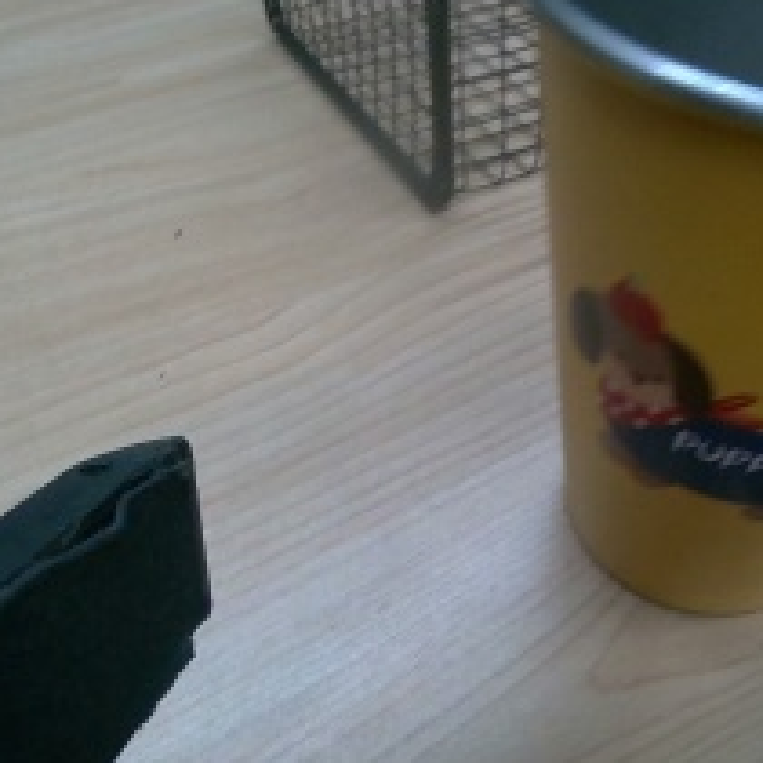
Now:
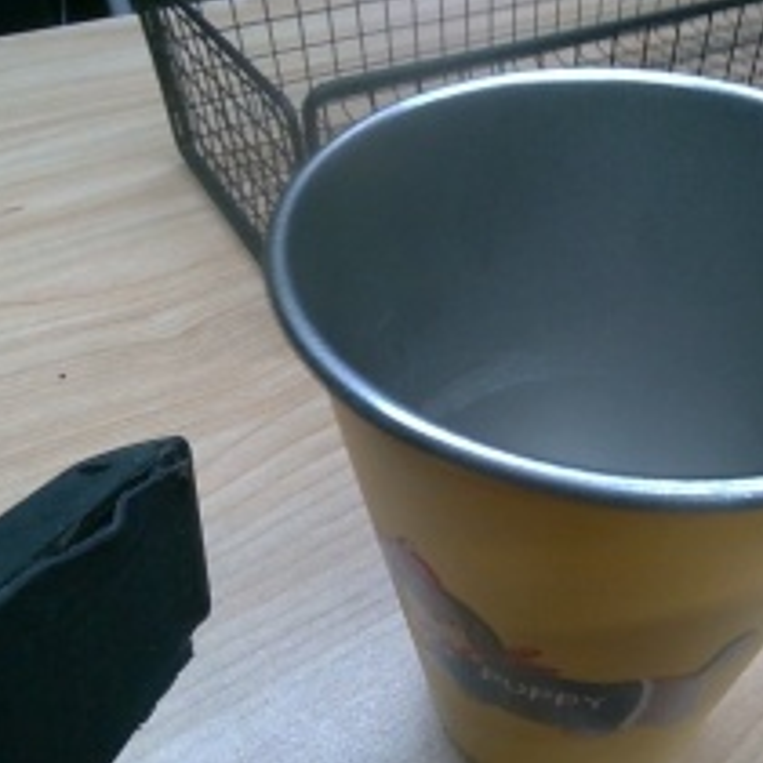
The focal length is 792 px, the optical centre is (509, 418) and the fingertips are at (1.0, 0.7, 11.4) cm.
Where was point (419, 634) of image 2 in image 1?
[587, 427]
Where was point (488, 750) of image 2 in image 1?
[638, 558]
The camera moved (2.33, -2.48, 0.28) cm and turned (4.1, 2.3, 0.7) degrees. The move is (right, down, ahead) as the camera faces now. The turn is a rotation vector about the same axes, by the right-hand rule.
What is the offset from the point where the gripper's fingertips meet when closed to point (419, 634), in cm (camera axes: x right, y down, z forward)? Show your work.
Same point in image 1: (587, 427)
Lens distortion: small
Without the rotation = (587, 427) rotated by (-4.1, -2.3, -0.7) degrees = (556, 483)
Disparity in y = 483 − 634 = -151 px
Pixels from centre = 483 − 418 = 65 px
Depth = (focal length × move down − pixels from centre × move ahead) / disparity = (792 × (-2.48) − 65 × 0.28) / (-151) = (-1964.16 − 18.2) / (-151) = -1982.36 / (-151) = 13.1 cm
Right of the camera = (x − centre x) × depth / focal length = (419 − 509) × 13.1 / 792 = -1.5 cm
Down from the camera = (y − centre y) × depth / focal length = (634 − 418) × 13.1 / 792 = 3.6 cm
From the fingertips = (right, down, depth) − fingertips = (-1.5, 3.6, 13.1) − (1.0, 0.7, 11.4) = (-2.5, 2.9, 1.7) cm
Between the fingers? no
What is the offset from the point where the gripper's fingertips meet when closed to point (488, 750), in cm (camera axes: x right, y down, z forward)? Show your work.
Same point in image 1: (638, 558)
Lens distortion: small
Without the rotation = (638, 558) rotated by (-4.1, -2.3, -0.7) degrees = (609, 615)
Disparity in y = 615 − 750 = -135 px
Pixels from centre = 615 − 418 = 197 px
Depth = (focal length × move down − pixels from centre × move ahead) / disparity = (792 × (-2.48) − 197 × 0.28) / (-135) = (-1964.16 − 55.16) / (-135) = -2019.32 / (-135) = 15.0 cm
Right of the camera = (x − centre x) × depth / focal length = (488 − 509) × 15.0 / 792 = -0.4 cm
Down from the camera = (y − centre y) × depth / focal length = (750 − 418) × 15.0 / 792 = 6.3 cm
From the fingertips = (right, down, depth) − fingertips = (-0.4, 6.3, 15.0) − (1.0, 0.7, 11.4) = (-1.4, 5.6, 3.6) cm
Between the fingers? no
